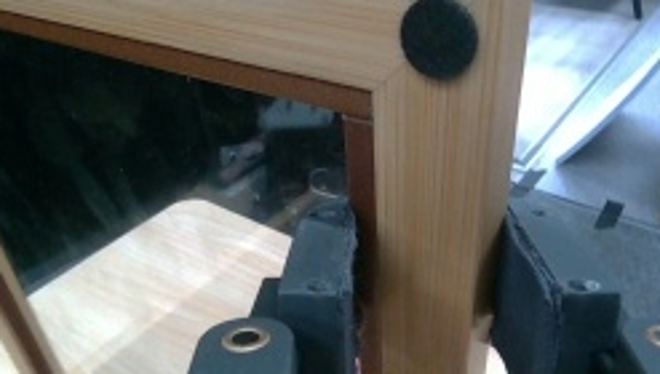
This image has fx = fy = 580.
z offset the surface at <642, 257> from the surface at <404, 113>: 130.7 cm
distance from camera to the surface at <586, 17>: 285.2 cm
depth to the surface at <324, 249>: 8.3 cm
the surface at <271, 335> camera distance: 6.9 cm
range to the surface at <343, 257>: 8.0 cm
the surface at <533, 327> z-depth: 7.7 cm
distance the surface at <324, 249> to the surface at <271, 335>: 1.7 cm
